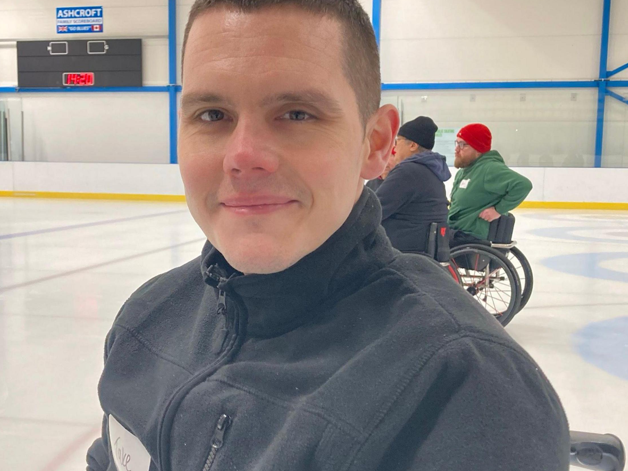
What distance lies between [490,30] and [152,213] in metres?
8.03

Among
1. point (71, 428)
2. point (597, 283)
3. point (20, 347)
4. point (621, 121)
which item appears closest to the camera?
point (71, 428)

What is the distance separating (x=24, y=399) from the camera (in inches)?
113

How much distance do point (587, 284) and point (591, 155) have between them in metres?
8.78

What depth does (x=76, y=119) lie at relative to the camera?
15.9 meters

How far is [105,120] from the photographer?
51.7ft

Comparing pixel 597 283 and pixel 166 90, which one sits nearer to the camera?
pixel 597 283

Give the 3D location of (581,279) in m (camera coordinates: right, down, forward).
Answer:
(2.26, 0.37, 6.05)

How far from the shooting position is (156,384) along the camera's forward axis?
0.98 meters

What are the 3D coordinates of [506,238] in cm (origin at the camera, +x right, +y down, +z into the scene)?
(124, 2, 456)

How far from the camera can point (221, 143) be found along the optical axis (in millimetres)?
871

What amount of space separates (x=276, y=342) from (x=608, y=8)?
1528cm

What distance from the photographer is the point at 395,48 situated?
14894 mm

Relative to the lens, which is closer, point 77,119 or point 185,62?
point 185,62

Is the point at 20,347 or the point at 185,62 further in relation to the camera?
the point at 20,347

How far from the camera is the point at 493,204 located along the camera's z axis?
443 centimetres

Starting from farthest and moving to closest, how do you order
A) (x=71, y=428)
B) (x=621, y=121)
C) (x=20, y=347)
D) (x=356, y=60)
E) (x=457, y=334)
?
(x=621, y=121) → (x=20, y=347) → (x=71, y=428) → (x=356, y=60) → (x=457, y=334)

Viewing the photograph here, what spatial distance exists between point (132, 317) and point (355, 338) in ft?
1.41

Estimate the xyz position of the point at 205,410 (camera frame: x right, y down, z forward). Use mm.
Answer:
(-135, 217, 854)

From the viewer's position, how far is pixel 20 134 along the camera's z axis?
16024 mm

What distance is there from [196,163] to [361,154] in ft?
0.72

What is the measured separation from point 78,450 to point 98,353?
121 centimetres

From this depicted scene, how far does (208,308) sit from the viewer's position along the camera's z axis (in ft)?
3.26
